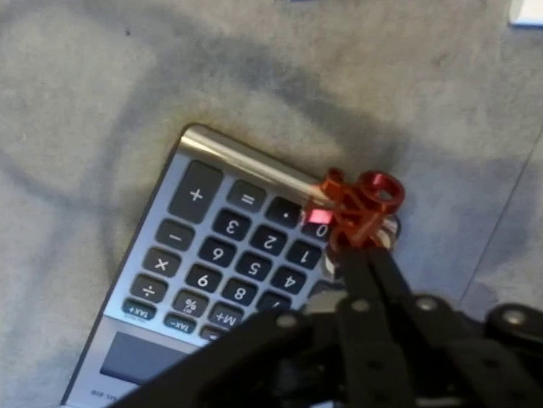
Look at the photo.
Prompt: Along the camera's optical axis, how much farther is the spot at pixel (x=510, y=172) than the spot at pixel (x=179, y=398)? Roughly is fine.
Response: 139 mm

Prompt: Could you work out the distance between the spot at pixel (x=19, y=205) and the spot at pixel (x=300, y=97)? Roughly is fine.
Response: 124 mm

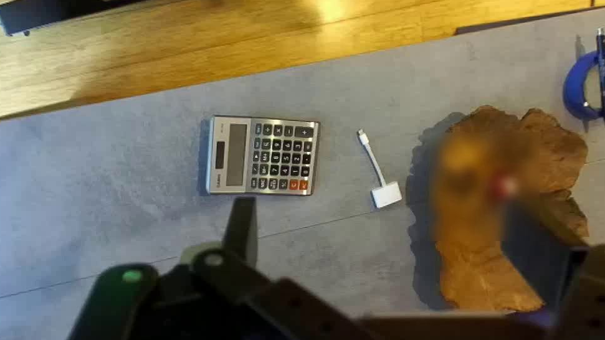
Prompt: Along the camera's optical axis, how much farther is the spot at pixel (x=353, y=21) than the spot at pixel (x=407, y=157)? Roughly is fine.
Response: 710 mm

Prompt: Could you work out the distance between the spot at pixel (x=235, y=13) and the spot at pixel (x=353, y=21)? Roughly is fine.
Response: 350 mm

